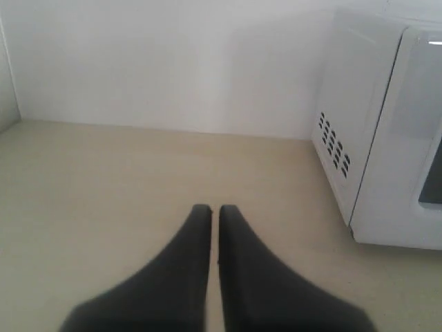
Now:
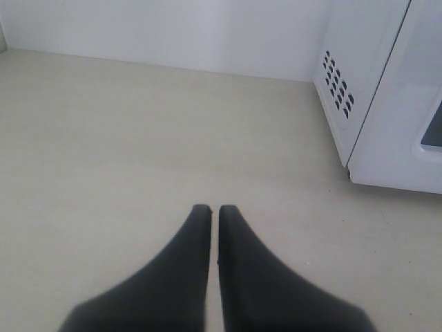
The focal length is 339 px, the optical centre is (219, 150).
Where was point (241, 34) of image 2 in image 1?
[239, 99]
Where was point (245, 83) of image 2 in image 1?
[245, 143]
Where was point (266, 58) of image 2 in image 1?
[264, 119]
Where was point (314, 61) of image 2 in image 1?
[310, 121]
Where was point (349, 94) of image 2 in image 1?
[345, 154]
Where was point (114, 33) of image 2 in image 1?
[121, 102]
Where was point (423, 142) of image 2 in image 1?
[421, 200]
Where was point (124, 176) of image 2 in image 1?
[129, 243]
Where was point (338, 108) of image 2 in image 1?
[337, 168]
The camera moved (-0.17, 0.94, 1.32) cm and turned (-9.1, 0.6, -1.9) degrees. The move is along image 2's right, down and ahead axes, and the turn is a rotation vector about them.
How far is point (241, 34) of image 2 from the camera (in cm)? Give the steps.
Match in image 1: (239, 99)
Lens distortion: small
Without the rotation = (239, 99) rotated by (9.1, -0.6, 1.9) degrees = (239, 43)
Parallax in y = 43 - 34 = 9 px, too small to triangulate
Depth ≈ 59.1 cm
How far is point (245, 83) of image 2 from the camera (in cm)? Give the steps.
Match in image 1: (245, 143)
Lens distortion: small
Without the rotation = (245, 143) rotated by (9.1, -0.6, 1.9) degrees = (243, 89)
Parallax in y = 89 - 83 = 6 px, too small to triangulate
Depth ≈ 61.3 cm
